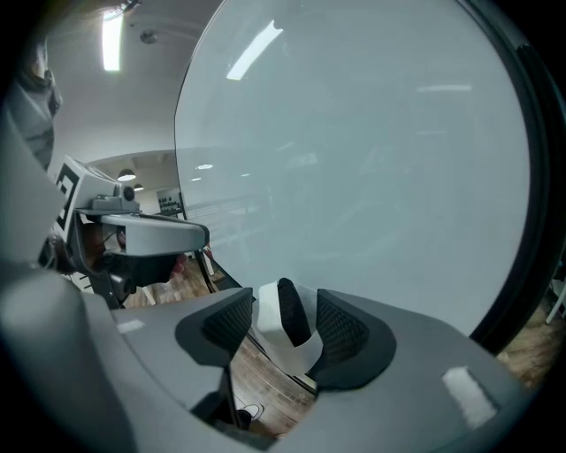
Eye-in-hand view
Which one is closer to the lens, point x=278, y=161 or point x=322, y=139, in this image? point x=322, y=139
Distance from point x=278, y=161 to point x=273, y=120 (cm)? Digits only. 4.3
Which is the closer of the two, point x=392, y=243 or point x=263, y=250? point x=392, y=243
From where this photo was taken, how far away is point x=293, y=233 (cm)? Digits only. 14.0
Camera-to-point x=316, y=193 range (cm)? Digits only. 10.8
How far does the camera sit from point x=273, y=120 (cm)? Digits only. 11.3
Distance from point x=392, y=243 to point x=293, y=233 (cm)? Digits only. 9.1
